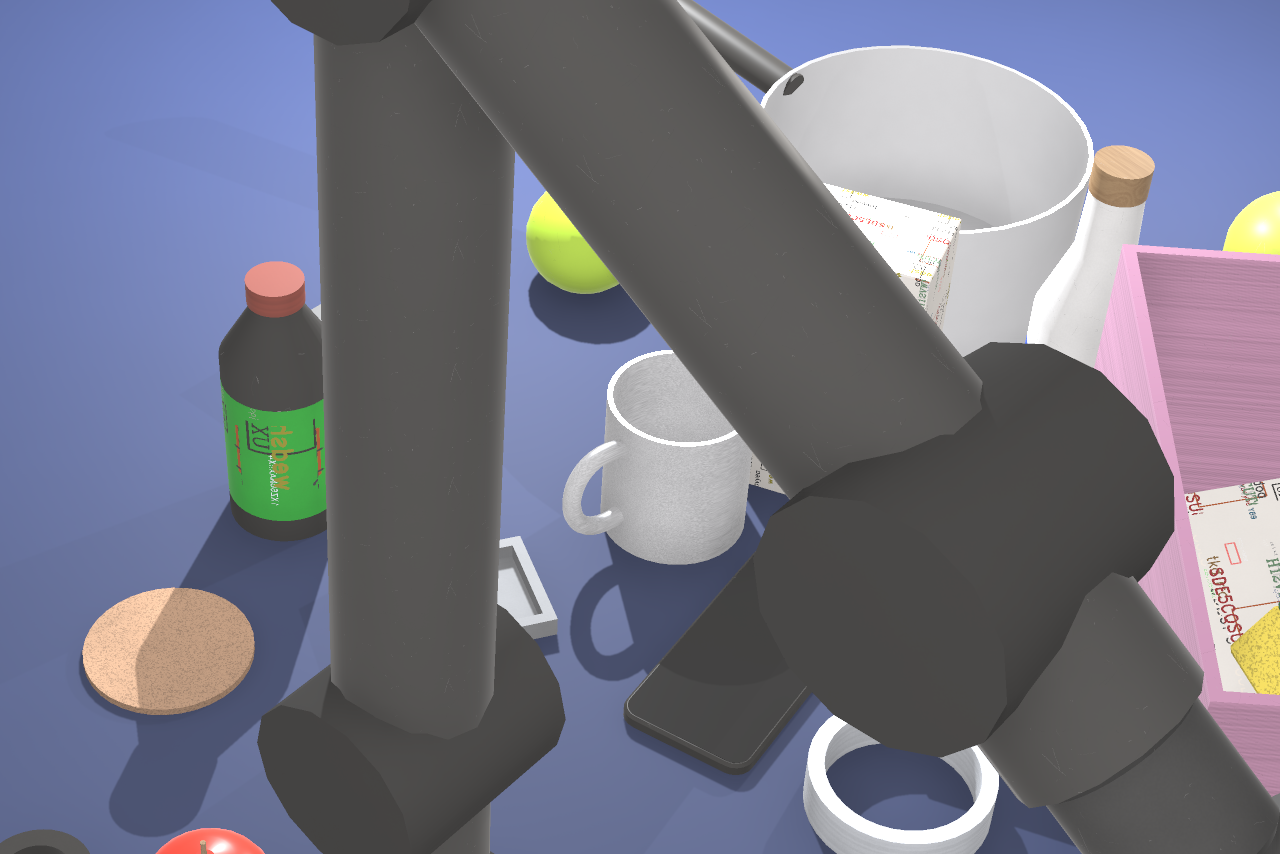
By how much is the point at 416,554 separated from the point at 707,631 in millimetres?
398

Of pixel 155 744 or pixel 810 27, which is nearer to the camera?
pixel 155 744

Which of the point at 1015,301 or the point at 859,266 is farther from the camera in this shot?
the point at 1015,301

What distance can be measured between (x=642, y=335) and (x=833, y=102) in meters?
0.200

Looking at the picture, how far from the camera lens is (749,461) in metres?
1.251

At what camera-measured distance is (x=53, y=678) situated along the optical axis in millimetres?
1176

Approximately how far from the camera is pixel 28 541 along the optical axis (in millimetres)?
1250

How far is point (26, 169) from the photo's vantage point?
151.0 centimetres

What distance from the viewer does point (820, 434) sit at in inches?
25.49

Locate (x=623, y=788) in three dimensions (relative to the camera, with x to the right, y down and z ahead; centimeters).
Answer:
(-0.8, 17.6, 114.2)

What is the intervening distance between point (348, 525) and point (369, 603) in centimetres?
3.5

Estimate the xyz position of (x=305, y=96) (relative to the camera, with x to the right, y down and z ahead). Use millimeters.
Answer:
(-227, -224, 1593)

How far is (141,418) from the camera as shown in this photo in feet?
4.366

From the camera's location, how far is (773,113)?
1.428 meters

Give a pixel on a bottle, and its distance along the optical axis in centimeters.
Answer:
[275,408], 120.0 centimeters

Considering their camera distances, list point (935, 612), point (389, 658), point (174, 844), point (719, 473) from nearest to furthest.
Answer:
1. point (935, 612)
2. point (389, 658)
3. point (174, 844)
4. point (719, 473)

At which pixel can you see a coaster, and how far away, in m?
(168, 651), 1.189 m

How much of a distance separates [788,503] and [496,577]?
252mm

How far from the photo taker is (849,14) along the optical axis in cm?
171.4
